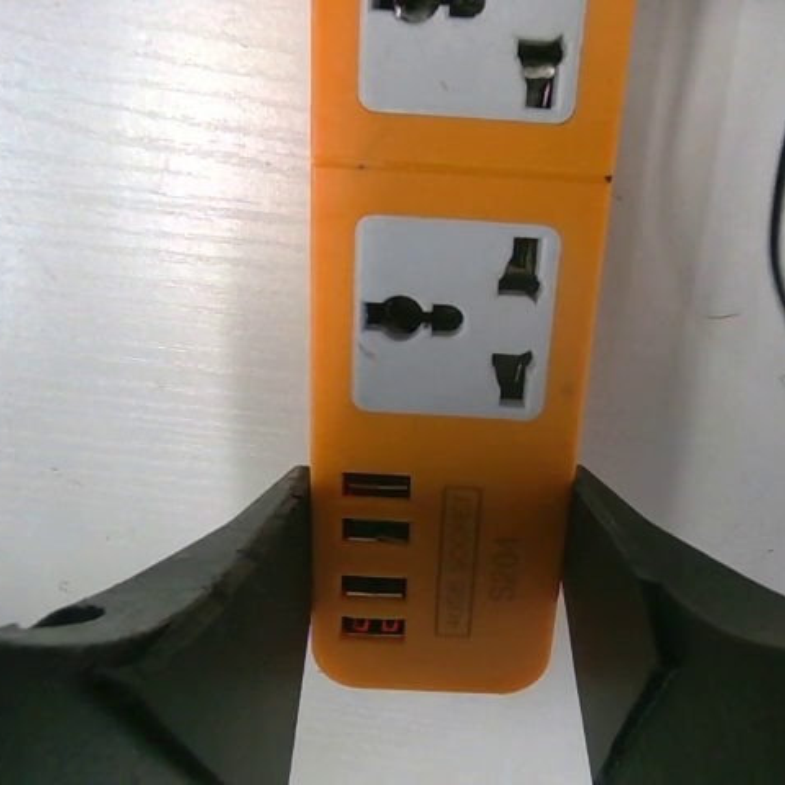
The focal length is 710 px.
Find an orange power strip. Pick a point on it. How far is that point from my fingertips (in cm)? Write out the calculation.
Where the fingertips would meet: at (442, 483), depth ~ 14.9 cm
Orange power strip: at (463, 170), depth ~ 11.0 cm
Forward = object depth - fingertip depth = 11.0 - 14.9 = -3.9 cm
Right of the fingertips ~ 0.4 cm
Down from the fingertips ~ -5.3 cm
Total distance = sqrt(forward**2 + right**2 + down**2) = sqrt((-3.9)**2 + 0.4**2 + (-5.3)**2) = 6.6 cm
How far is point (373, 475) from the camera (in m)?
0.128
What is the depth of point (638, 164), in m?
0.138
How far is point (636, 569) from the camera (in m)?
0.091
